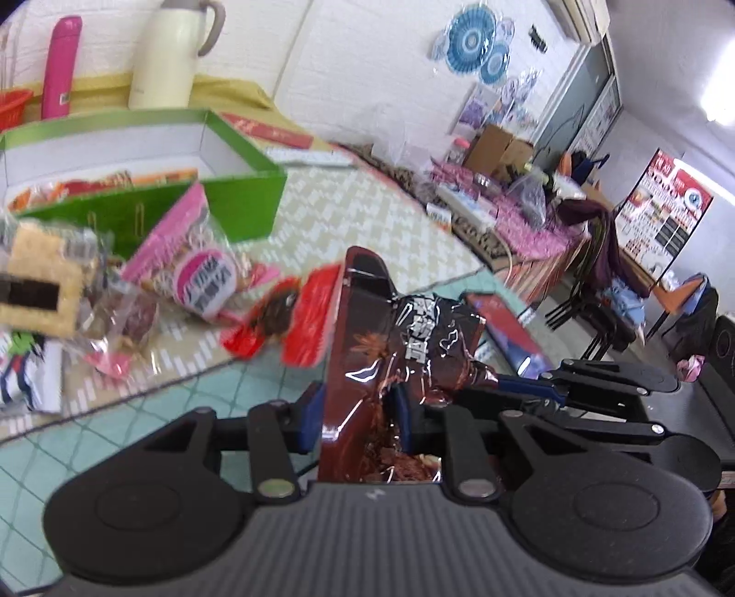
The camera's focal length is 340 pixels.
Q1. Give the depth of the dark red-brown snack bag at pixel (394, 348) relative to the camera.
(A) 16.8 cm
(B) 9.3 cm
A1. A

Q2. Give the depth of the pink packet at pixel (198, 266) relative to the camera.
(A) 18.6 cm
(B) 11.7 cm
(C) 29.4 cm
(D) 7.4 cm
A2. A

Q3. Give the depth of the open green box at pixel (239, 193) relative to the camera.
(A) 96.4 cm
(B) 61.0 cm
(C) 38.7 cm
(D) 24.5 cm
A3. D

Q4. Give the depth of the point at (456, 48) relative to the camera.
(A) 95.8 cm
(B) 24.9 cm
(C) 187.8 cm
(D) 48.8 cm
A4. A

